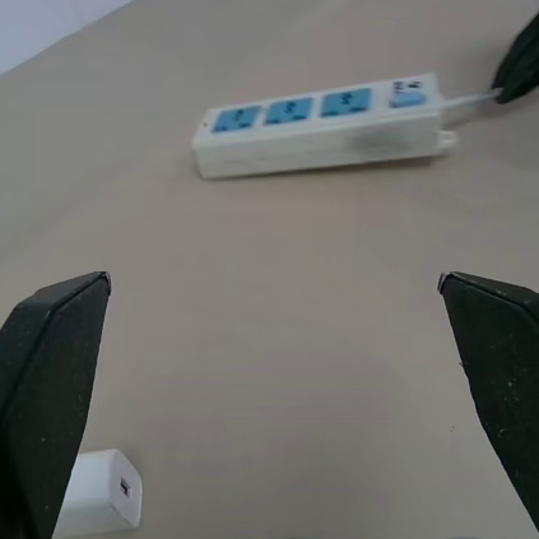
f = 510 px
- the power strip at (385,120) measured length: 6.2 in.
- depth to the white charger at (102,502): 7.3 in.
